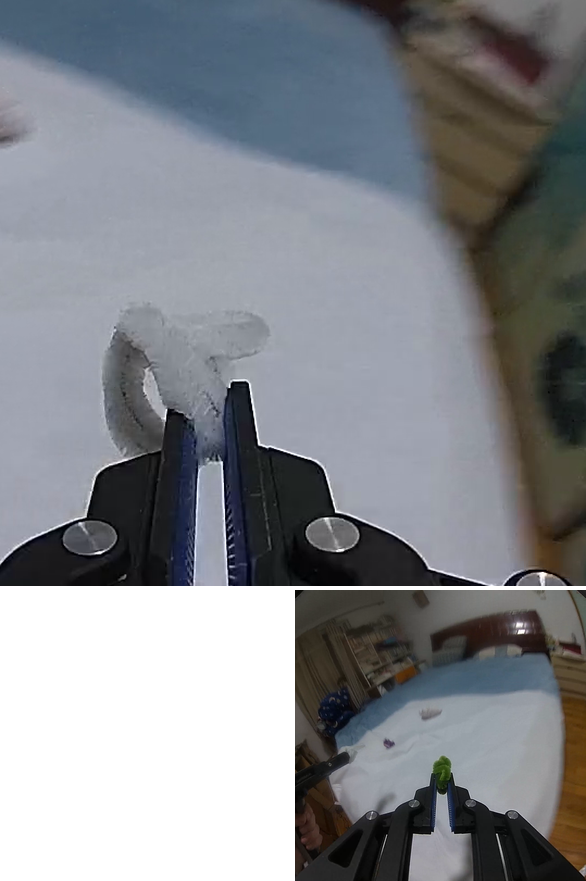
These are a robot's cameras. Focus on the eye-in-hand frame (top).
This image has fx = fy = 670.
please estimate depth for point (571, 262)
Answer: It's about 1.750 m away.
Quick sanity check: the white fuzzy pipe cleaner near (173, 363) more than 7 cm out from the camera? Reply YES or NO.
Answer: YES.
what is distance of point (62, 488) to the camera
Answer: Point (62, 488) sits about 0.270 m away.
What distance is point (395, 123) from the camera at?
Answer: It's roughly 1.069 m from the lens.
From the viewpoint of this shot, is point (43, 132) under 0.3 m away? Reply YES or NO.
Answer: NO.
